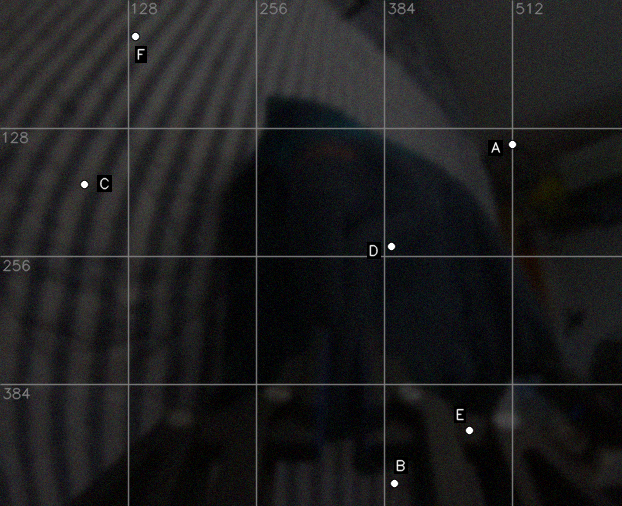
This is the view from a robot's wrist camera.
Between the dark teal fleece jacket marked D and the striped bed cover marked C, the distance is 16.2cm.
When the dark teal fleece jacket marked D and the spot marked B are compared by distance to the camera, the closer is the dark teal fleece jacket marked D.
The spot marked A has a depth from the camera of 220.5cm.
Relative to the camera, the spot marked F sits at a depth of 16.5cm.
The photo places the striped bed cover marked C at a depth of 13.3cm.
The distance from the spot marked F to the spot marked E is 28.8cm.
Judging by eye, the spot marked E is 6.1cm from the camera.
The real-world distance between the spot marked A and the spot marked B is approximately 283.5cm.
